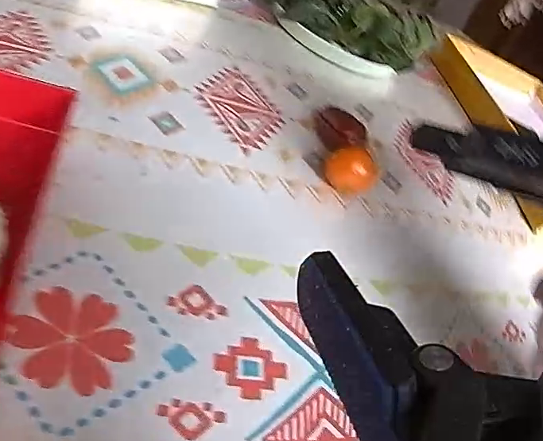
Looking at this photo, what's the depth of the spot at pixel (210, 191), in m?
approx. 0.294 m

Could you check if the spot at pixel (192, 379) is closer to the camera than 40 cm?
yep

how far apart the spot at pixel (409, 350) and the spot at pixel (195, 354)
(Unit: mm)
approx. 153 mm

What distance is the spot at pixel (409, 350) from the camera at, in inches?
approx. 3.5 in

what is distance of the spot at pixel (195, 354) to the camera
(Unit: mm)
approx. 223 mm

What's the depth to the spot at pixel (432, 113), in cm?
approx. 51.3 cm

